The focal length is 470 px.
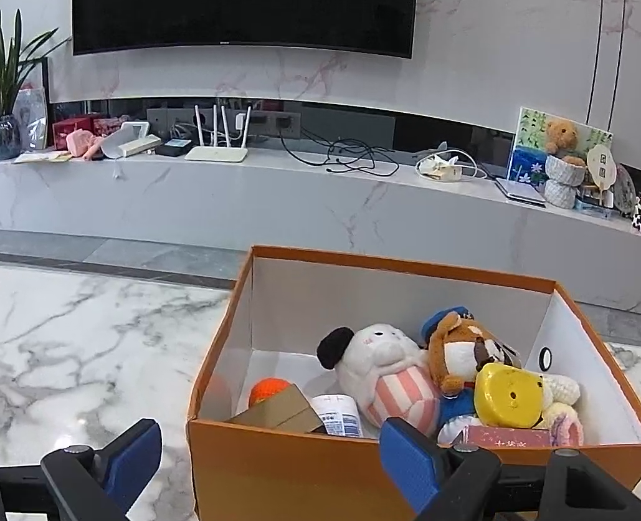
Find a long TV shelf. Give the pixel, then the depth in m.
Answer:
[271,193], 1.463 m

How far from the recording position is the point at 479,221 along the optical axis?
1429 mm

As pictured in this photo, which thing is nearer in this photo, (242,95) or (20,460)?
(20,460)

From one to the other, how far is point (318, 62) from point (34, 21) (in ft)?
3.888

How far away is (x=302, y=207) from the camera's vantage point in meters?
1.473

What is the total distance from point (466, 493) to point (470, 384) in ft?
0.844

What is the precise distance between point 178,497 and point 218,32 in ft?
4.795

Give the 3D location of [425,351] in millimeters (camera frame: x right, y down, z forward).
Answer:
(88, 74, 376)

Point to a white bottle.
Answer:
(337, 414)

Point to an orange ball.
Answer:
(268,389)

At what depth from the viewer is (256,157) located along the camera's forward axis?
1.509m

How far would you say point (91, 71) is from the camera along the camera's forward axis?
156.7 cm

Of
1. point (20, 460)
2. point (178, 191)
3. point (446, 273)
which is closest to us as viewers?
point (20, 460)

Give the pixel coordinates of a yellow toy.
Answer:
[508,396]

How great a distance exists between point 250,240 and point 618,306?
137.4cm

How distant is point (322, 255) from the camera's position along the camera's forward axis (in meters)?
0.404

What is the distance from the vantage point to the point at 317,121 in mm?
1643

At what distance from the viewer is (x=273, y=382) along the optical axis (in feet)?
1.171

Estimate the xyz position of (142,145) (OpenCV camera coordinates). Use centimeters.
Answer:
(-61.5, -41.9, 152.6)

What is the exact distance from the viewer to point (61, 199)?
1.533 metres

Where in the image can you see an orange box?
(303, 480)

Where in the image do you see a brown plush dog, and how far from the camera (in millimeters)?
(461, 346), 329 millimeters

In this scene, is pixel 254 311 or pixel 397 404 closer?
pixel 397 404
